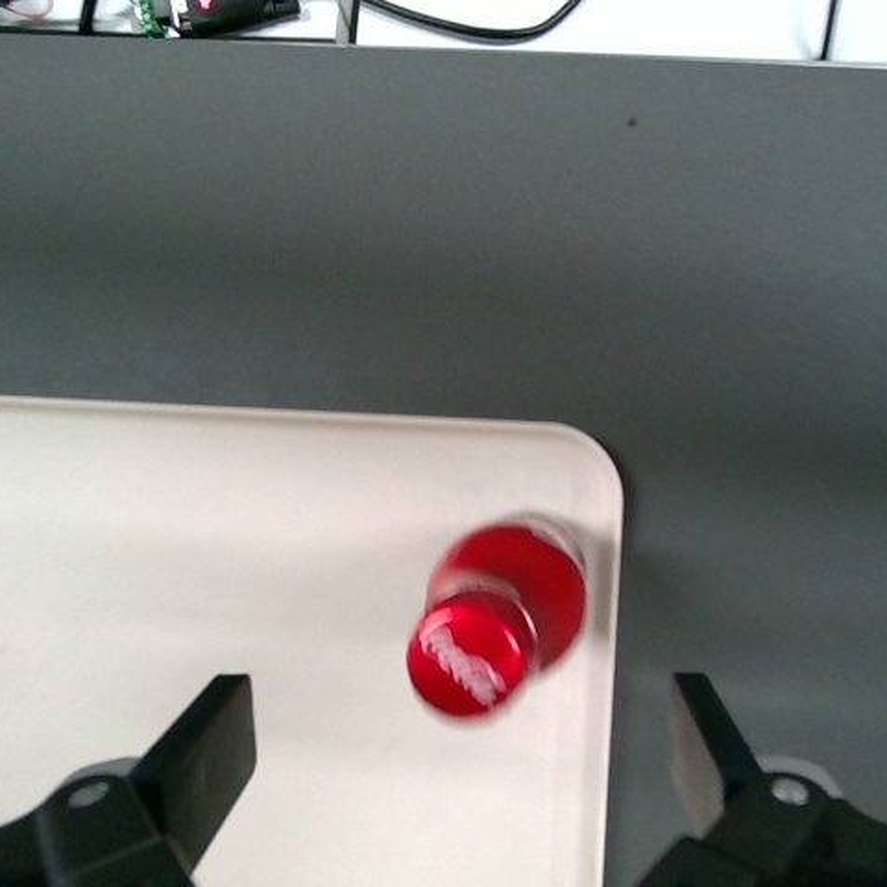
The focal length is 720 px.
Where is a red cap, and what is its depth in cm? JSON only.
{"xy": [472, 647], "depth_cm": 18.1}
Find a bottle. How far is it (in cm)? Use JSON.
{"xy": [503, 605], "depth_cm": 18.9}
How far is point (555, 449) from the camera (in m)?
0.34
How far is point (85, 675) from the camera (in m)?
0.36
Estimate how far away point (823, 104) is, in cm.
33.9
